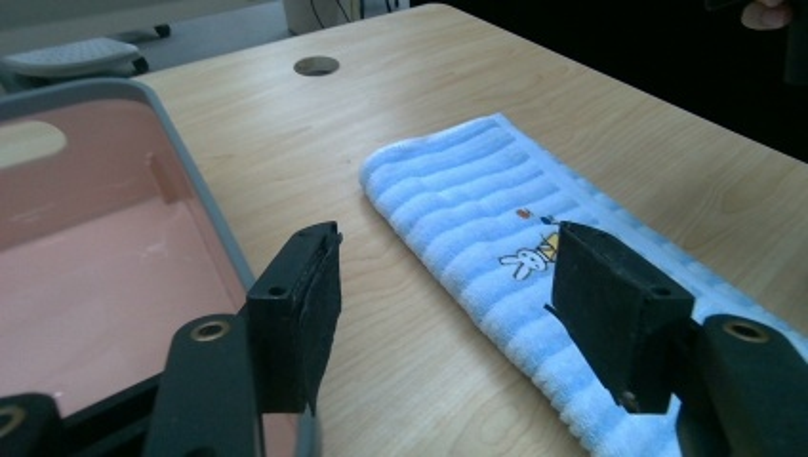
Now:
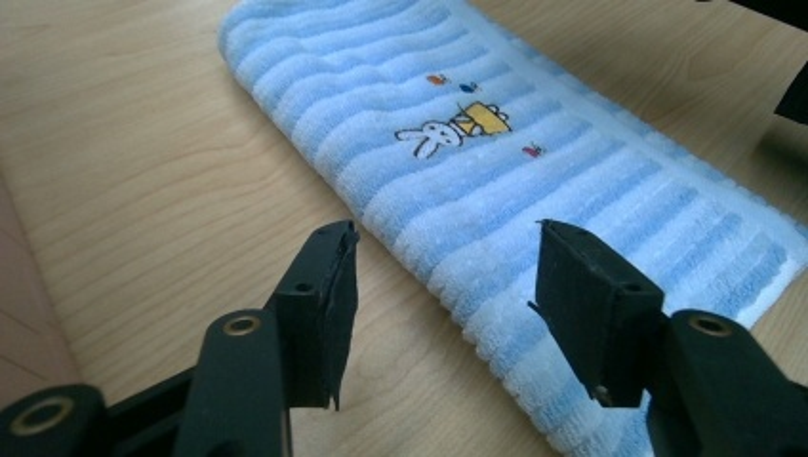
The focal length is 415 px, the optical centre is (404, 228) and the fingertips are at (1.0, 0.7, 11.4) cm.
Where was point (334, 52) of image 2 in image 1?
[446, 189]
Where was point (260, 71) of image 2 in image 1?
[396, 204]
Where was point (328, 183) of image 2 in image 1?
[450, 293]
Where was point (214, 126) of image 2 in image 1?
[357, 240]
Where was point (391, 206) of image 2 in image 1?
[504, 318]
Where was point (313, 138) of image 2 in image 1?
[441, 260]
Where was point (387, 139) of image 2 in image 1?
[495, 265]
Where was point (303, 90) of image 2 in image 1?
[431, 222]
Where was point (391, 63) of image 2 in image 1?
[488, 199]
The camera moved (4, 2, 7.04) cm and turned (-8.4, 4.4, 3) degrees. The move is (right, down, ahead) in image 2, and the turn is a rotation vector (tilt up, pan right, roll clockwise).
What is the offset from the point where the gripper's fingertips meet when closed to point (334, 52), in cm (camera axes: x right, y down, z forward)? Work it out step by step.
Same point in image 1: (446, 189)
Lens distortion: small
Corrected for the turn = (446, 189) rotated by (8.4, -4.4, -3) degrees = (411, 125)
Disparity in x = 411 - 334 = 77 px
Pixels from centre = 411 - 404 = 7 px
Depth = (focal length * move right - pixels from centre * move ahead) / disparity = (415 * 4 - 7 * 7.04) / 77 = (1660 - 49.28) / 77 = 1610.72 / 77 = 20.9 cm
Right of the camera ≈ -3.6 cm
Down from the camera ≈ -9.0 cm
Offset = (right, down, depth) - fingertips = (-3.6, -9.0, 20.9) - (1.0, 0.7, 11.4) = (-4.6, -9.7, 9.5) cm
Between the fingers? no
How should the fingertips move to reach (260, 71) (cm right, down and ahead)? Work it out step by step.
Same point in image 1: (396, 204)
Lens distortion: small
Corrected for the turn = (396, 204) rotated by (8.4, -4.4, -3) degrees = (361, 143)
Disparity in x = 361 - 260 = 101 px
Pixels from centre = 361 - 404 = -43 px
Depth = (focal length * move right - pixels from centre * move ahead) / disparity = (415 * 4 - (-43) * 7.04) / 101 = (1660 - (-302.72)) / 101 = 1962.72 / 101 = 19.4 cm
Right of the camera = (x - centre x) * depth / focal length = (260 - 404) * 19.4 / 415 = -6.7 cm
Down from the camera = (y - centre y) * depth / focal length = (71 - 228) * 19.4 / 415 = -7.3 cm
Offset = (right, down, depth) - fingertips = (-6.7, -7.3, 19.4) - (1.0, 0.7, 11.4) = (-7.7, -8.0, 8.0) cm
Between the fingers? no
